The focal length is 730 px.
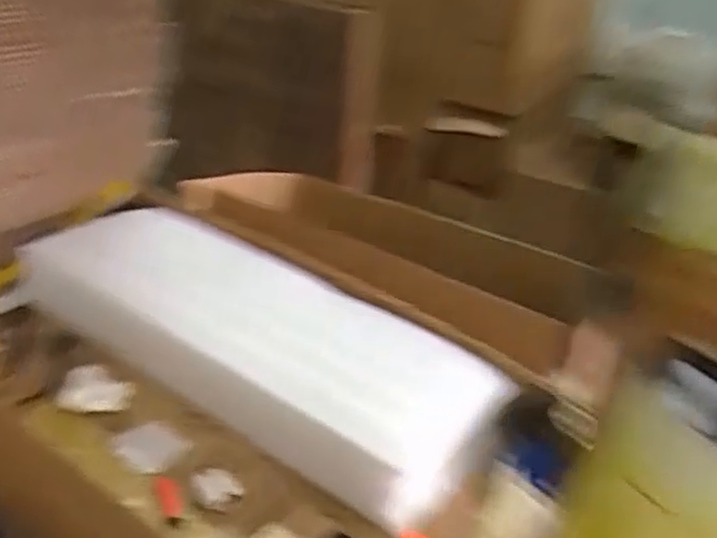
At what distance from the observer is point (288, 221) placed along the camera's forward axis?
1.273 m

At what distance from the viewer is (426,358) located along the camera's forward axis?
1040mm

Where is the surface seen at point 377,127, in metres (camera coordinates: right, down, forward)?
(0.071, -0.539, 2.853)

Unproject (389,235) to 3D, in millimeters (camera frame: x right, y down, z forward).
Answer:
(60, -65, 1440)

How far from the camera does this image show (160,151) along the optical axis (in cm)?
145.2

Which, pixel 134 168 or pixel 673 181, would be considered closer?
pixel 673 181

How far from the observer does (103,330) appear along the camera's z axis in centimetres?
113.8

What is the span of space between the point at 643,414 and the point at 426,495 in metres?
0.541

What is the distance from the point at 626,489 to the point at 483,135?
8.009 feet

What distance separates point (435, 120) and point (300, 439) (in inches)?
77.28

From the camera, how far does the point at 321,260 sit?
1.266 meters

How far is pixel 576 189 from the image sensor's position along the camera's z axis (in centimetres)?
270.2

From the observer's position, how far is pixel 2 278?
1218 mm

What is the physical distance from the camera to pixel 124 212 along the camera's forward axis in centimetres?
131.1

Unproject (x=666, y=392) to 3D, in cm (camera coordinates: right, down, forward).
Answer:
(14.0, 5.6, 33.0)

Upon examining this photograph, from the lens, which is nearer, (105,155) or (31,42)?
(31,42)

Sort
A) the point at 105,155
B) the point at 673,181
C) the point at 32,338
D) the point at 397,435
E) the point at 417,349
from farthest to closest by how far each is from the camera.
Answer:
the point at 105,155 > the point at 32,338 > the point at 417,349 > the point at 397,435 > the point at 673,181

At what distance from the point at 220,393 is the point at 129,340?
0.193 meters

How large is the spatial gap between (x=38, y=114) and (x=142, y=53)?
0.218m

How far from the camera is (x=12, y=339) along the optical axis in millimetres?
1177

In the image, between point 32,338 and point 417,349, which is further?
point 32,338

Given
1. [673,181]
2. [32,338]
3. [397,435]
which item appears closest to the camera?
[673,181]

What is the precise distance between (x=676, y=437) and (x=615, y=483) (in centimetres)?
4.4
